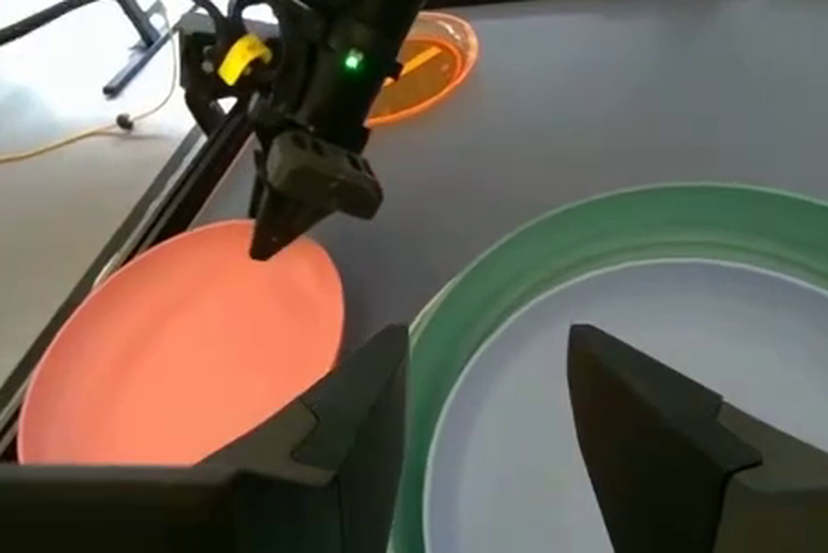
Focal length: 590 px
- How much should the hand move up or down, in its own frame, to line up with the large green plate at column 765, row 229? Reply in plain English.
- You'd move 34 mm down.
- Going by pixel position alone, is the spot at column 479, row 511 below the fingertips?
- Yes.
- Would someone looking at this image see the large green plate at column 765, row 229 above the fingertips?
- Yes.
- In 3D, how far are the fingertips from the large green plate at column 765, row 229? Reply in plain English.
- It measures 231 mm.
